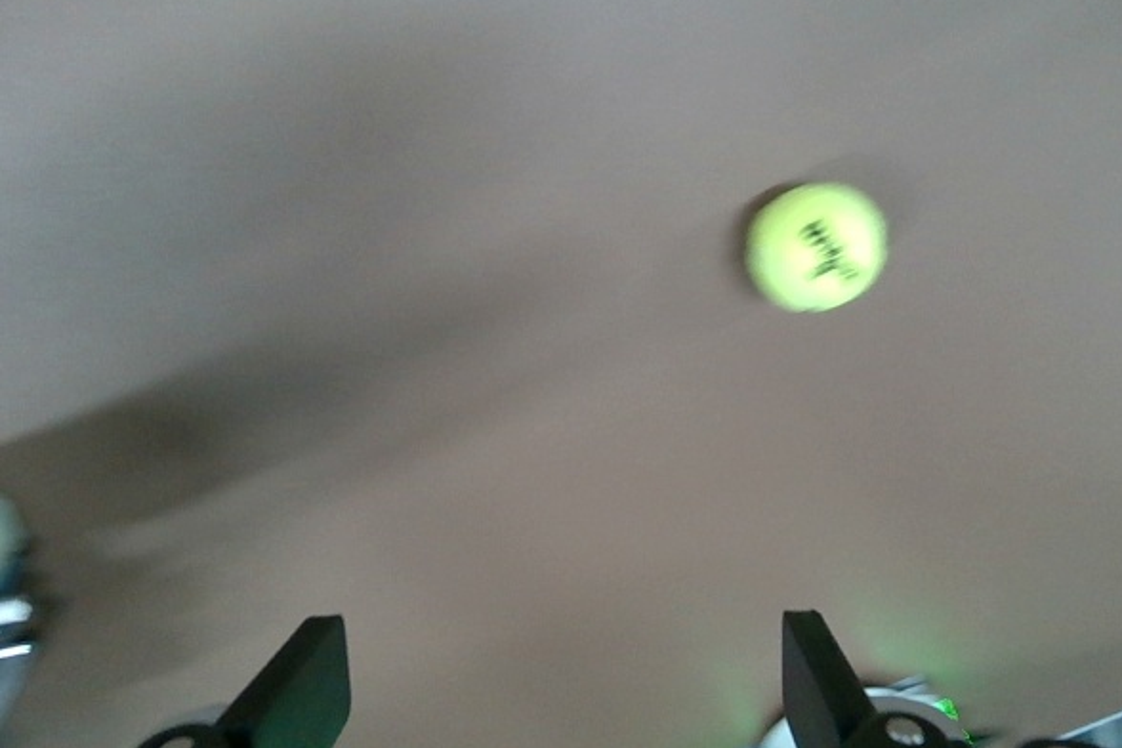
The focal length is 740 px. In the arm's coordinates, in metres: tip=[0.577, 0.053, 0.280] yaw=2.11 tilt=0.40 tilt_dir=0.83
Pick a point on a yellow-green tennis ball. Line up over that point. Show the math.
Yellow-green tennis ball: pixel (815, 243)
Spot straight below the gripper: (526, 225)
Error right in the image ≈ 0.145 m
Error up in the image ≈ -0.001 m
Image right, in the arm's axes = (cos(yaw), sin(yaw)) = (cos(2.11), sin(2.11)) = (-0.513, 0.858)
Image up, in the arm's axes = (-sin(yaw), cos(yaw)) = (-0.858, -0.513)
Move = error right × image right + error up × image up = 0.145 × (-0.513, 0.858) + (-0.001) × (-0.858, -0.513) = (-0.074, 0.125) m
Goal = tip + move = (0.577, 0.053) + (-0.074, 0.125) = (0.503, 0.178) m
Length of the move = √((-0.074)² + 0.125²) = 0.145 m
Lined up to begin with (within 0.02 m)? 0.145 ≥ 0.02, so no
